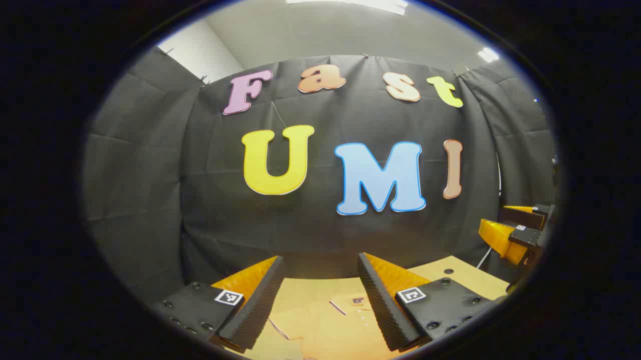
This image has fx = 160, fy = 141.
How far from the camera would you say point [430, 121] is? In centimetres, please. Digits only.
56.4
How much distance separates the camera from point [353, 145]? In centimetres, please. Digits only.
61.6
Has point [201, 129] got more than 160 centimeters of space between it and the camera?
No.
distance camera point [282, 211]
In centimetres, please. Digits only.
64.9
